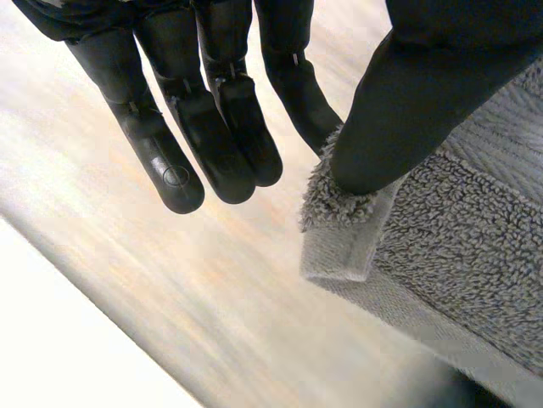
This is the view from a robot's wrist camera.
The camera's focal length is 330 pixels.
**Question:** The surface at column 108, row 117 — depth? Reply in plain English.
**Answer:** Looking through the camera, the surface at column 108, row 117 is about 592 mm away.

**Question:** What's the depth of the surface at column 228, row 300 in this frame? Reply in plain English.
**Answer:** The estimated depth of the surface at column 228, row 300 from the camera is 551 mm.

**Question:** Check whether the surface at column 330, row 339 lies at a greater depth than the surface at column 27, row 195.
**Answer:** no

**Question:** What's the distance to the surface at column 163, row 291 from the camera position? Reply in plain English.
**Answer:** By my estimate, the surface at column 163, row 291 is 569 mm from the camera.

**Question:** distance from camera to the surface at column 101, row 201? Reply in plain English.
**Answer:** The depth of the surface at column 101, row 201 is 590 mm.

